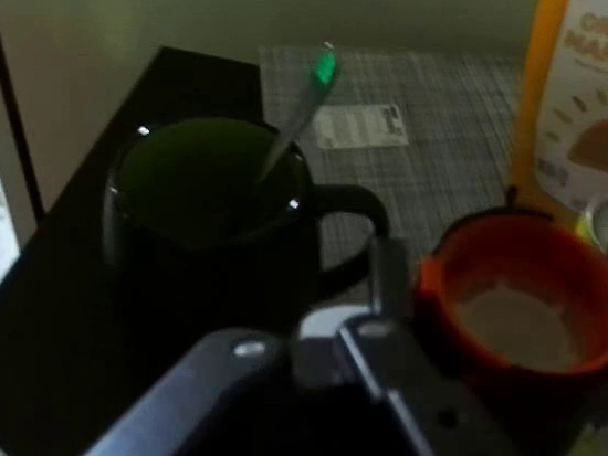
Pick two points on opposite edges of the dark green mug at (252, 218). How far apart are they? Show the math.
Actual span ~ 12.1 cm
Opposite edges: (106, 261), (361, 187)
Span in the image = sqrt((361 - 106)**2 + (261 - 187)**2) = 266 px
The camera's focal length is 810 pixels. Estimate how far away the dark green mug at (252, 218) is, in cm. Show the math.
Distance = focal length * actual span / span in the image = 810 * 12.1 / 266 = 36.8 cm
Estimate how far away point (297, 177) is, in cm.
36.8
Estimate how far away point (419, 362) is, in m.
0.114
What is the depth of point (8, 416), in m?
0.384
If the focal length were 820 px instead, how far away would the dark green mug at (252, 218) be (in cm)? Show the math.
Distance = focal length * actual span / span in the image = 820 * 12.1 / 266 = 37.3 cm
